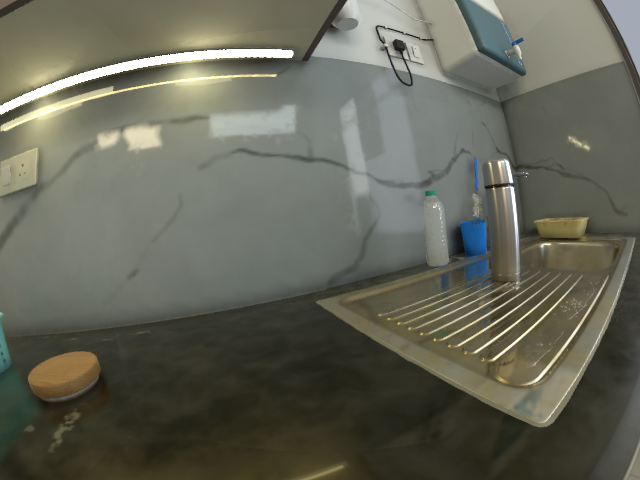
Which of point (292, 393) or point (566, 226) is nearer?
point (292, 393)

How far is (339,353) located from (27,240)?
0.722 m

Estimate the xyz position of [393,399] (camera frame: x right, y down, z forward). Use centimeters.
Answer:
(6.4, 13.8, 20.0)

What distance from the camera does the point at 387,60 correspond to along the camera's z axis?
2.294 feet

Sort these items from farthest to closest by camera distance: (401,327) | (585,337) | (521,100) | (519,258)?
(521,100) > (519,258) > (401,327) > (585,337)

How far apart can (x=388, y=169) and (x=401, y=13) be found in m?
0.676

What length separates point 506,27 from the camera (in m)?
0.672

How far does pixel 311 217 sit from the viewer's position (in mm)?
615

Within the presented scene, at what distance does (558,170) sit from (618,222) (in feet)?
1.076

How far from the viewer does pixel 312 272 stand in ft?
2.025

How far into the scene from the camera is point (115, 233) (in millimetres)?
457

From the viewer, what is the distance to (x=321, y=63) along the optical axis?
61.7 centimetres

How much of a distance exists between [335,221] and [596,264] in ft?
2.873

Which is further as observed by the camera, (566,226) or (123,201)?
(566,226)

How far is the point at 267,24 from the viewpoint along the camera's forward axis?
1.401ft

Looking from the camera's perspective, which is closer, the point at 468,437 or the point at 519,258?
the point at 468,437

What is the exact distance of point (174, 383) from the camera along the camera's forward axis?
25.1 centimetres

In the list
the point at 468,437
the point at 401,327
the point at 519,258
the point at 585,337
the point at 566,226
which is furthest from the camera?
the point at 566,226

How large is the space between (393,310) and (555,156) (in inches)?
38.84

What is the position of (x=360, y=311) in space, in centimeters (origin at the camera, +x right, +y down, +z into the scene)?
(7.1, 12.6, 46.1)

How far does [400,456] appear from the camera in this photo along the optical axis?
134 mm

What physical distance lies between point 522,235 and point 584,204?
313 mm

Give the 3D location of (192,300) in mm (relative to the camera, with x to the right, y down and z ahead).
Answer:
(-271, 129, 521)
